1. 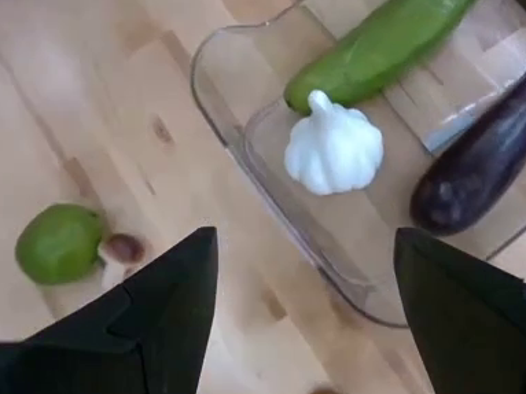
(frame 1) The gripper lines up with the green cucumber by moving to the right.
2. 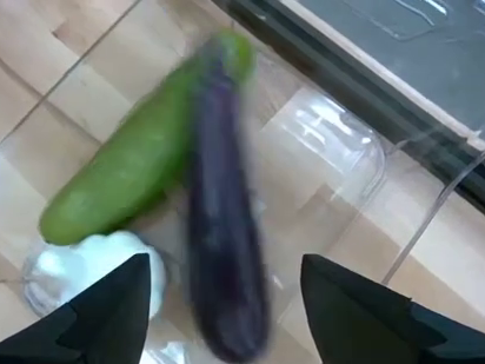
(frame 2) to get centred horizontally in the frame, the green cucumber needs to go right.
